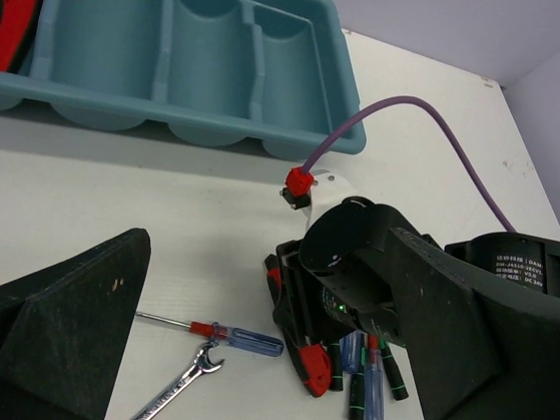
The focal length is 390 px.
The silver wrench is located 0.29 m from the end effector's fingertips.
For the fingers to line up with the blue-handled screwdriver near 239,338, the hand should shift 0.04 m to the left.
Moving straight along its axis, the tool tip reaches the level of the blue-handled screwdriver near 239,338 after 0.06 m.
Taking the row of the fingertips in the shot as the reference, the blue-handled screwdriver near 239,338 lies below it.
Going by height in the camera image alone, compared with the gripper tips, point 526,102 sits higher.
